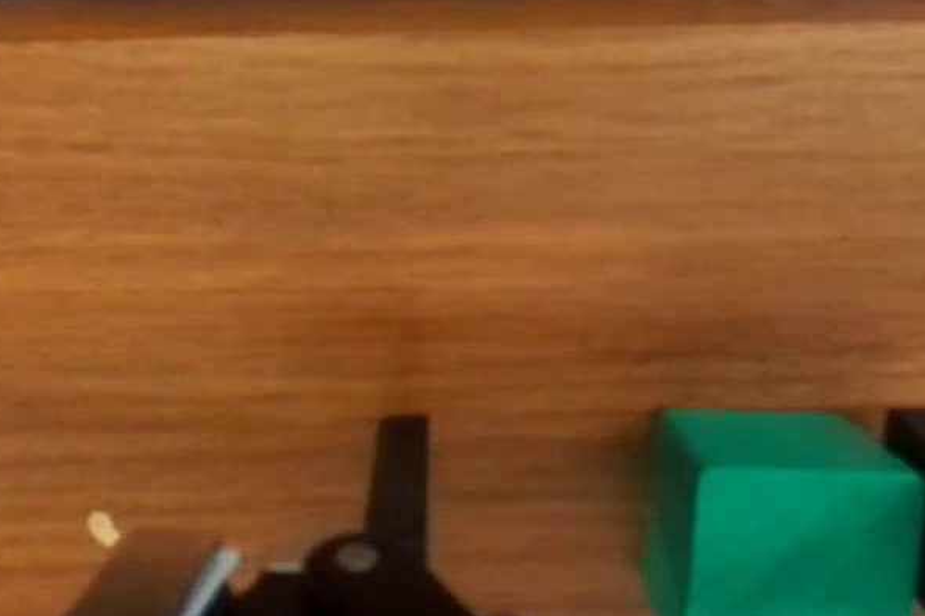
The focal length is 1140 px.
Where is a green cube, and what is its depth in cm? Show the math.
Location: (783, 499)
Edges: (645, 541), (919, 556)
Span in pixels = sqrt((919 - 645)^2 + (556 - 541)^2) = 274 px
True span: about 3.8 cm
Depth = focal length * true span / span in pixels = 1140 * 3.8 / 274 = 15.8 cm
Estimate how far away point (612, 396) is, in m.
0.176
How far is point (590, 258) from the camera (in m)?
0.171
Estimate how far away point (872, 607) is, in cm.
15.0
